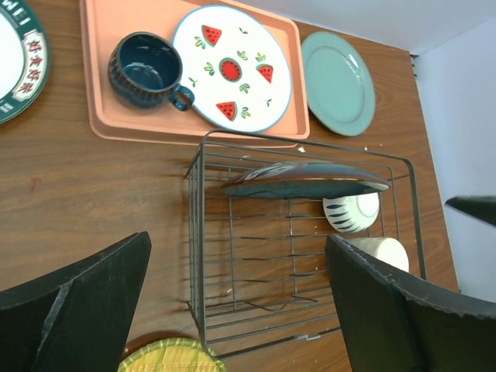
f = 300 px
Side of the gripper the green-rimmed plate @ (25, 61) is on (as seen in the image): left
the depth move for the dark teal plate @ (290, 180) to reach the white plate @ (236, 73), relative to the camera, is farther
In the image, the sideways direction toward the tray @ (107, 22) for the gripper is left.
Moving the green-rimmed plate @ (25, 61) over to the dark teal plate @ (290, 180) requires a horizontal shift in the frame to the right.
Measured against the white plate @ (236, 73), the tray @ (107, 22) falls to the left in the image.
